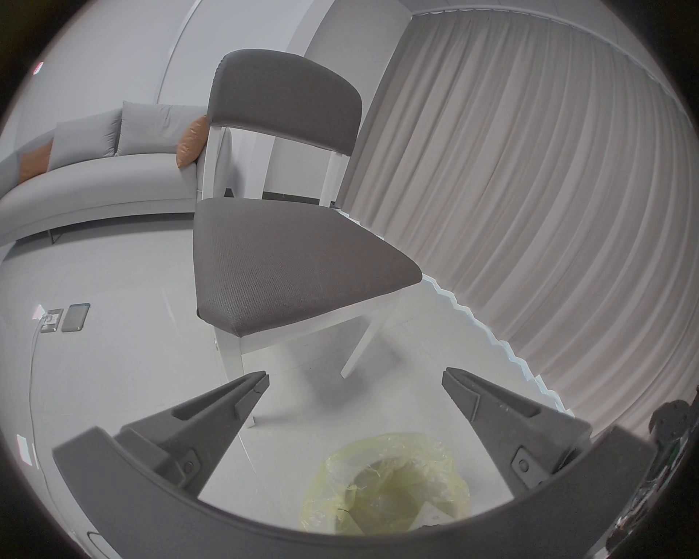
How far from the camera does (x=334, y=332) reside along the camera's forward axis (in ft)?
2.445

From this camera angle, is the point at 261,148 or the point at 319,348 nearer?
the point at 319,348

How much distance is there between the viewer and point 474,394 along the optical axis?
0.200 feet

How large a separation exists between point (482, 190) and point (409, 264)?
1.289m

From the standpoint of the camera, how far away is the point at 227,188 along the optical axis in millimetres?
1480

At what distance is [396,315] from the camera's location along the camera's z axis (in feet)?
3.200

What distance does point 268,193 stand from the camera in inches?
69.92

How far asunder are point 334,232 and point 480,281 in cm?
124.2

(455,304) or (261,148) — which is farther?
(455,304)

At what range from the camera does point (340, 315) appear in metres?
0.283

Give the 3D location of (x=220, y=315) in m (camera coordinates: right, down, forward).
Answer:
(-0.117, 0.031, 0.148)

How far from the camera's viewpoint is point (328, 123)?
1.273 ft

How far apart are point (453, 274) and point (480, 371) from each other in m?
0.736

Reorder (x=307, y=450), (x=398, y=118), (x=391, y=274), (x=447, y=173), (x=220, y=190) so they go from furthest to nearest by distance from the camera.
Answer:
(x=398, y=118)
(x=447, y=173)
(x=220, y=190)
(x=307, y=450)
(x=391, y=274)

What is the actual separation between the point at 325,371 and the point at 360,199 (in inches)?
71.91

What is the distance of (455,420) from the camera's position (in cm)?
55.2

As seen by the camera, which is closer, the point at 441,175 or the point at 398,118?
the point at 441,175

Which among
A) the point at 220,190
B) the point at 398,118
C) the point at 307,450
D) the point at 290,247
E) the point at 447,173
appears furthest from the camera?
the point at 398,118

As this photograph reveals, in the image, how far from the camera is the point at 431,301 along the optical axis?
4.092 feet

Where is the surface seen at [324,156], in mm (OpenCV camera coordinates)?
(-273, -1324, 1776)

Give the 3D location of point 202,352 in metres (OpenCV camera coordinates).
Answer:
(-0.455, 0.224, 0.468)

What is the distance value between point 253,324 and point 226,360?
0.340 feet

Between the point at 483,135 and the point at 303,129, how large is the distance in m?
1.448
